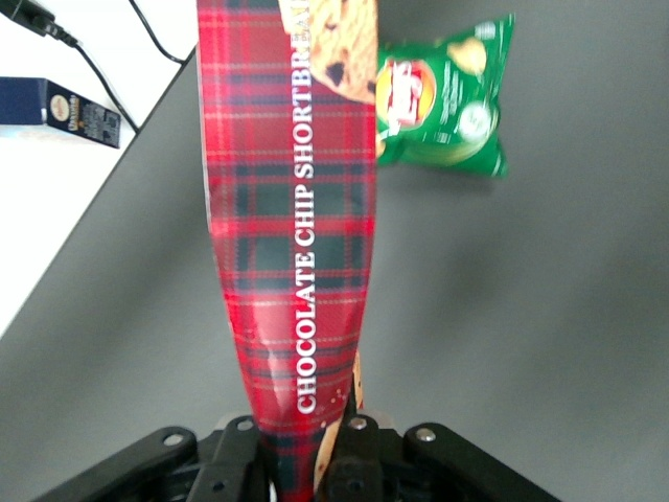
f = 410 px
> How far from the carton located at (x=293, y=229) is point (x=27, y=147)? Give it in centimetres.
~58 cm.
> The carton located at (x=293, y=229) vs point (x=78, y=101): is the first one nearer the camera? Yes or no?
Yes.
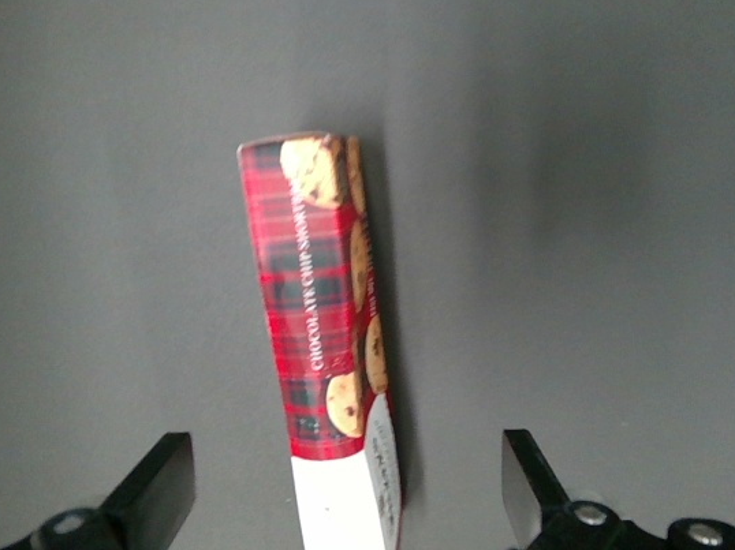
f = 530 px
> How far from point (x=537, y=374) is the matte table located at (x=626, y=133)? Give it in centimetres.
~15 cm.
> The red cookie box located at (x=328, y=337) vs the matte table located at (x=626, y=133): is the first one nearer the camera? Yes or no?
Yes.
